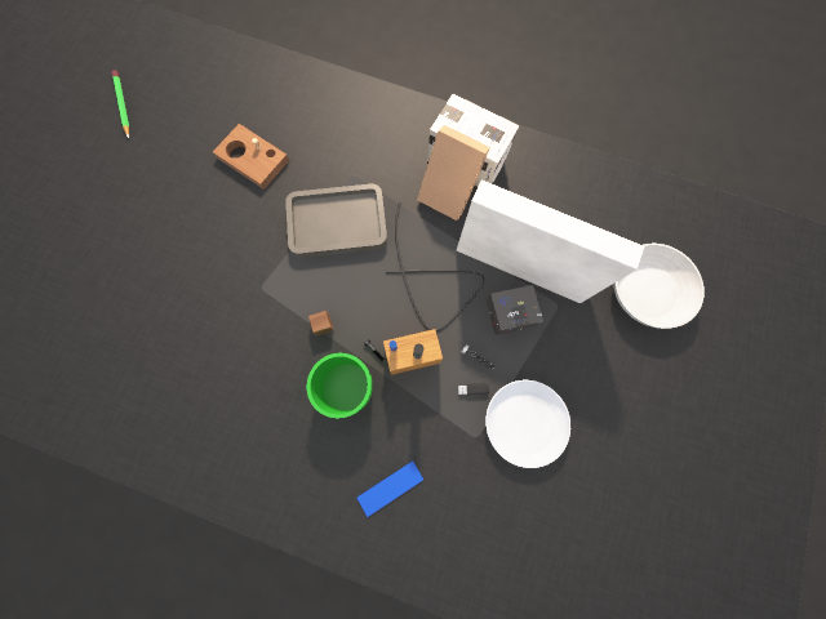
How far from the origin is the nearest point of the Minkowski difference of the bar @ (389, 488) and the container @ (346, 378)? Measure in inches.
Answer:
Approx. 3.8 inches
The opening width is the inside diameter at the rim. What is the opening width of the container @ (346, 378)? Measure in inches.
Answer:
Approx. 2.9 inches
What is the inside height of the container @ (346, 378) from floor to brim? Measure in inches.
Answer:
Approx. 2.4 inches
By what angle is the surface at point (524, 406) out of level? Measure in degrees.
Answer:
Approx. 0 degrees
